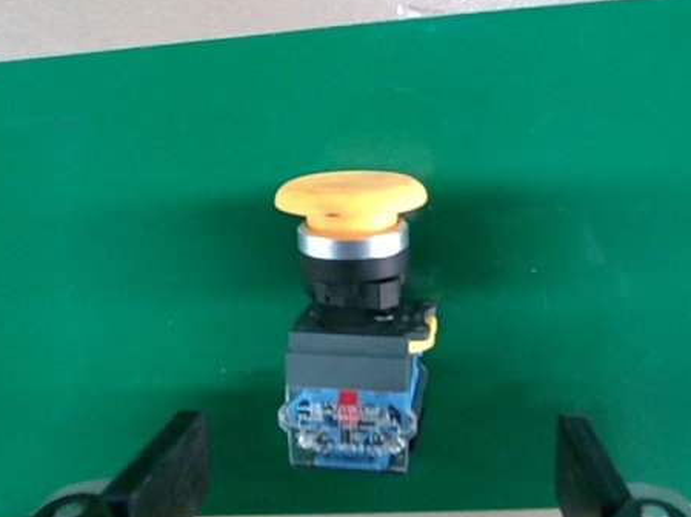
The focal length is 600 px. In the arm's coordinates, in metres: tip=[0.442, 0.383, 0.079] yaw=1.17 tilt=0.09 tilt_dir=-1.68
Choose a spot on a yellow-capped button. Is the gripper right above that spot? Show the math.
Yellow-capped button: at (350, 305)
Going straight down, the gripper lands at: (387, 430)
Offset right in the image ≈ -0.007 m
Offset up in the image ≈ 0.038 m
Image right, in the arm's axes = (cos(yaw), sin(yaw)) = (cos(1.17), sin(1.17)) = (0.390, 0.921)
Image up, in the arm's axes = (-sin(yaw), cos(yaw)) = (-0.921, 0.390)
Move = offset right × image right + offset up × image up = -0.007 × (0.390, 0.921) + 0.038 × (-0.921, 0.390) = (-0.038, 0.008) m
Target = tip + move = (0.442, 0.383) + (-0.038, 0.008) = (0.404, 0.391) m
Distance to move = √((-0.038)² + 0.008²) = 0.039 m
Lined up (within 0.02 m)? 0.039 ≥ 0.02, so no
